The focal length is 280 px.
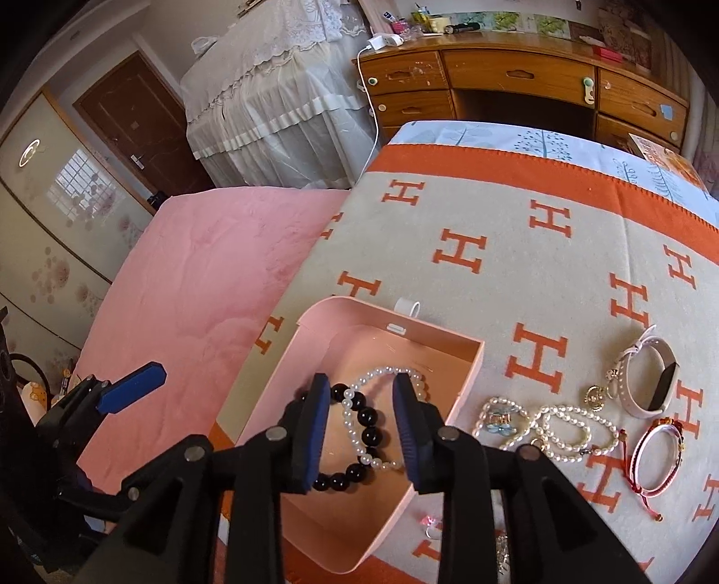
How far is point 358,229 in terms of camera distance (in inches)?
11.95

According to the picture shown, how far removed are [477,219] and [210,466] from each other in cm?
28.3

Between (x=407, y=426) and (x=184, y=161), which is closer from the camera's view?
(x=407, y=426)

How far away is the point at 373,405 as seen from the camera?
20.3 centimetres

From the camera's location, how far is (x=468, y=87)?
0.629 meters

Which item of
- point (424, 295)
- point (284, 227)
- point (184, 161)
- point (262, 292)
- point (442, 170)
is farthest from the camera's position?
point (184, 161)

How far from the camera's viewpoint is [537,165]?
0.252 meters

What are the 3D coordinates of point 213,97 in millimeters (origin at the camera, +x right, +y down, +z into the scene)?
(-890, -1285, 1110)

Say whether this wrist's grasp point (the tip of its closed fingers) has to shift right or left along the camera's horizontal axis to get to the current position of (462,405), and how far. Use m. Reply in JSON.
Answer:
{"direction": "right", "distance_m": 0.069}

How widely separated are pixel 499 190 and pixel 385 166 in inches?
6.51

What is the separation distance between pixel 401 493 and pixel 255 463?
0.475ft

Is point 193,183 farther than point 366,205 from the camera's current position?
Yes

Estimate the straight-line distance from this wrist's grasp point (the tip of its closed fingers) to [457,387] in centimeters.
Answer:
9.1

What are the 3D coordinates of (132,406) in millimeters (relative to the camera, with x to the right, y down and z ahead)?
(-654, 279, 549)

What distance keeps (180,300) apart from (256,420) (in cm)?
64.2

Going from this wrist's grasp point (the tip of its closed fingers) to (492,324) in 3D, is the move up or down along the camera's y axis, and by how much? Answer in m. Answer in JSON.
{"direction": "up", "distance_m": 0.025}

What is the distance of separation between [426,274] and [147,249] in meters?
1.439

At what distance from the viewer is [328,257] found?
0.300 meters

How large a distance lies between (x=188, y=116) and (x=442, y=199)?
220.2 cm

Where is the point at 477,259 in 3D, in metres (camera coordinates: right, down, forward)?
(0.106, -0.045, 0.230)

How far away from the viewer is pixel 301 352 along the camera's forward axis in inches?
8.49

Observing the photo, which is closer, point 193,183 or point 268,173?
point 268,173

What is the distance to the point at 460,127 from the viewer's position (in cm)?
34.6

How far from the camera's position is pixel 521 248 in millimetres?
217

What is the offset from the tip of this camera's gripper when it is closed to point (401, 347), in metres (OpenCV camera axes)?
(0.031, -0.006, 0.088)

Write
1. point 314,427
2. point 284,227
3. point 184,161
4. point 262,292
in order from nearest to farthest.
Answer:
point 314,427 → point 262,292 → point 284,227 → point 184,161

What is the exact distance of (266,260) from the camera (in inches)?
22.10
